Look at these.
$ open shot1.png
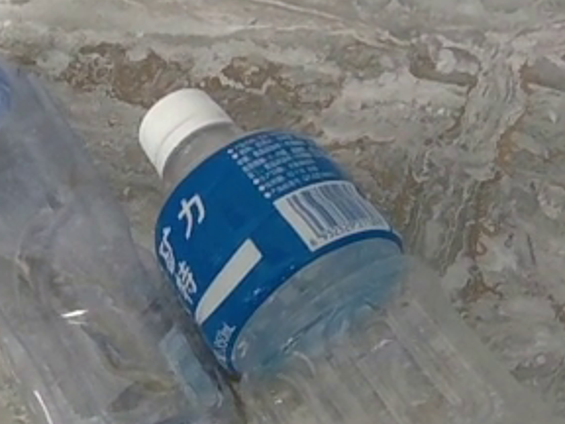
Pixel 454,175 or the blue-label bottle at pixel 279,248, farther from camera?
pixel 454,175
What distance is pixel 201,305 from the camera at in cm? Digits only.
21.6
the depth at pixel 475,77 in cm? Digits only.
29.5
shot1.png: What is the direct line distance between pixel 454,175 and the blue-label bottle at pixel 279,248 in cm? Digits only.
10.0
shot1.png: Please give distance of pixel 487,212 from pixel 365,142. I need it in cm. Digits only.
5.1
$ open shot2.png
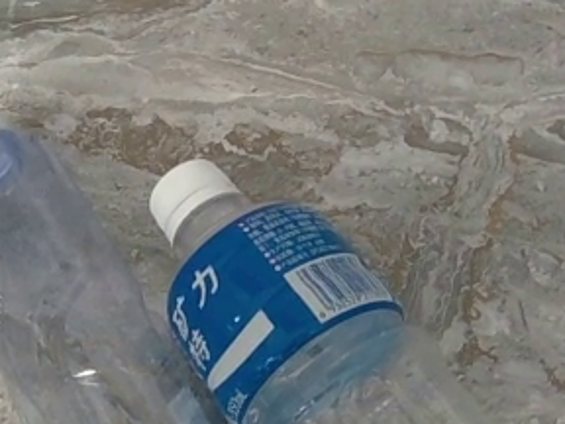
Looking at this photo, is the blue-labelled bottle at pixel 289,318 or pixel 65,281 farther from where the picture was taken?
pixel 65,281
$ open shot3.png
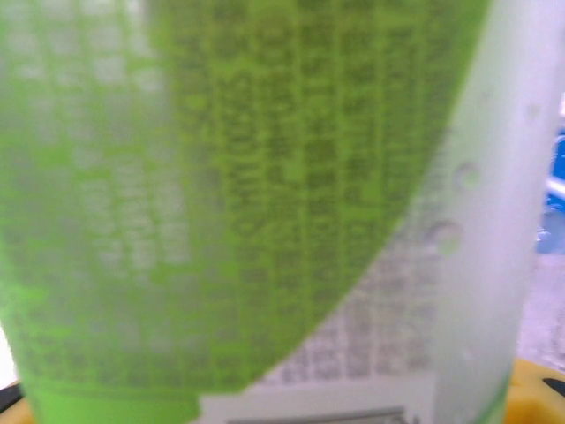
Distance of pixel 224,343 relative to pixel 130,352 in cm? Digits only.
1.4
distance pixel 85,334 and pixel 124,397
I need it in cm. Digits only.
1.2
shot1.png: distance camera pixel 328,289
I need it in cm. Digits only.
20.8
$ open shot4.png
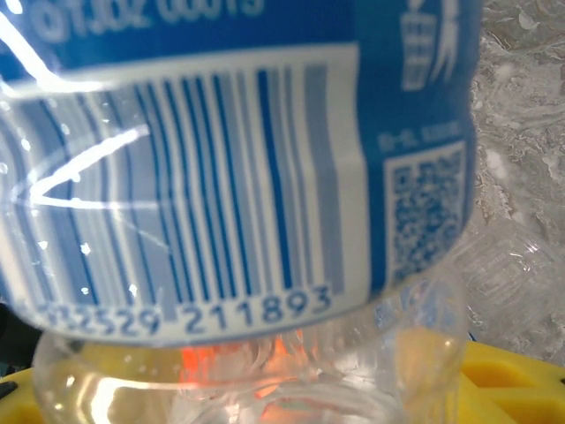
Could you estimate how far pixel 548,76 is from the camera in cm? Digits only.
32.4
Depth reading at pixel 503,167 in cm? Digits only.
30.2
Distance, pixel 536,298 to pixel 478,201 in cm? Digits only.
8.8
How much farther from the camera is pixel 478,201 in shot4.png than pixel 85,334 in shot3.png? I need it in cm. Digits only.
24.7
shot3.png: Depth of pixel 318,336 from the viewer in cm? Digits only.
5.2
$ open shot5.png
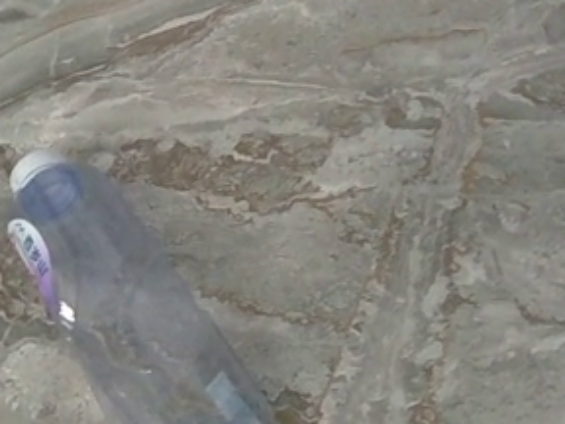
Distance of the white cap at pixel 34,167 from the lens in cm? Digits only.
36.6
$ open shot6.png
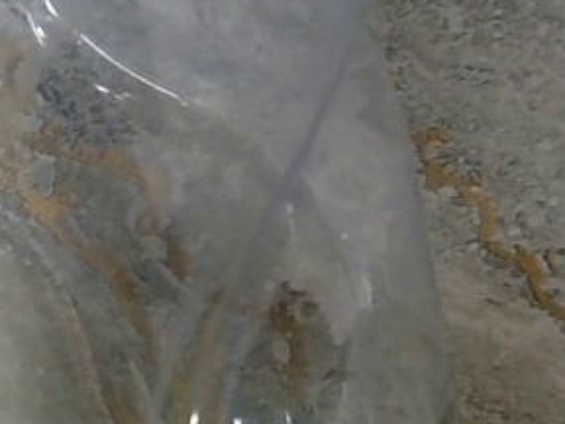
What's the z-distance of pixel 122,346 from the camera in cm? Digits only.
9.9
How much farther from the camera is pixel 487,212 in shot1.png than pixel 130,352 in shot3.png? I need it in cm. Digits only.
21.9
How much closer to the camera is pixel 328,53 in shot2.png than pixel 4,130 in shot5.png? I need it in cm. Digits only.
10.2
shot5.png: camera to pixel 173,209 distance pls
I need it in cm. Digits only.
37.6
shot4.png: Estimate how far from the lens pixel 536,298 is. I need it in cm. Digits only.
25.0
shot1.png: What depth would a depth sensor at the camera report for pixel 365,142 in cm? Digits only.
29.0
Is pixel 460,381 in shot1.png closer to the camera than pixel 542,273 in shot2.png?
yes
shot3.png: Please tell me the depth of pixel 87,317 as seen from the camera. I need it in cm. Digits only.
4.9
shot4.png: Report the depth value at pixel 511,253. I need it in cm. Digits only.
26.9
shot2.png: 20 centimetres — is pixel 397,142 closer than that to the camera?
no
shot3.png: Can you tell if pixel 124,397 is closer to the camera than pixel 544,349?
yes
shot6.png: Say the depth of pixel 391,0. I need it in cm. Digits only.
8.8
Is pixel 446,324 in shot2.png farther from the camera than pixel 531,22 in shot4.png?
no
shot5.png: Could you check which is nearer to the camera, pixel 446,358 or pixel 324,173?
pixel 446,358
